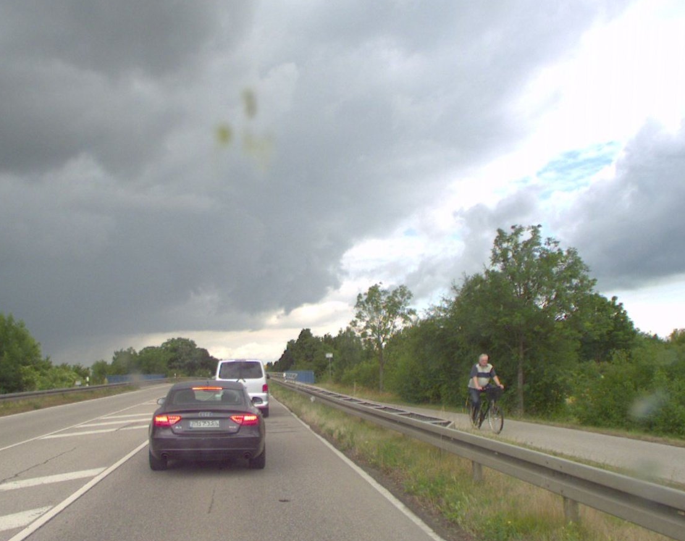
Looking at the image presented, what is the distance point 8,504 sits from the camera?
6.05 metres

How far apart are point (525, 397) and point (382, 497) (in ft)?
50.2

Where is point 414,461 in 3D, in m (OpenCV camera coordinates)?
(0.98, 2.65, 8.43)

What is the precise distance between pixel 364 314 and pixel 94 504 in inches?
1104

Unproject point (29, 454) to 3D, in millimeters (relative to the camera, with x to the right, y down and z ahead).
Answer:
(-5862, 3355, 10084)

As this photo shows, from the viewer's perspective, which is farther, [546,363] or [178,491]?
[546,363]

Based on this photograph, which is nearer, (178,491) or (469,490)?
(469,490)

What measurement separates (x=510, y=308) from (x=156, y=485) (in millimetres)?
15264

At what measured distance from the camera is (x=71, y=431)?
14.6m

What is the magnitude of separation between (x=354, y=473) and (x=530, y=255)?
12418 mm

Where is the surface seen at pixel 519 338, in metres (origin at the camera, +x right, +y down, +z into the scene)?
(5.77, 2.36, 21.61)

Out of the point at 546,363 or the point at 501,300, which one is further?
the point at 546,363

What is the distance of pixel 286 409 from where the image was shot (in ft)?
75.2

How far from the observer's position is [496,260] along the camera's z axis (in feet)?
65.4

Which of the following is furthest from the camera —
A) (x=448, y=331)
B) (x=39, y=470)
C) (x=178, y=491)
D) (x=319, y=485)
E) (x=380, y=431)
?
(x=448, y=331)

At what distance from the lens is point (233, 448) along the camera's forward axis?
8.11m

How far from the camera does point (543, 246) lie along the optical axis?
20191 mm

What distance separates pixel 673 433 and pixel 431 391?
12467 mm

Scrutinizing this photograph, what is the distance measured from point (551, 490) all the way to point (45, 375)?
40072 mm

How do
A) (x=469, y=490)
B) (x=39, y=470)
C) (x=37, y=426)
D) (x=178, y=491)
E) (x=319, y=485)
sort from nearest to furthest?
(x=469, y=490) < (x=178, y=491) < (x=319, y=485) < (x=39, y=470) < (x=37, y=426)

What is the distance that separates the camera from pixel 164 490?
7.23 meters

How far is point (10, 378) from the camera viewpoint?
2996cm

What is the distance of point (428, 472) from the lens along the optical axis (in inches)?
302
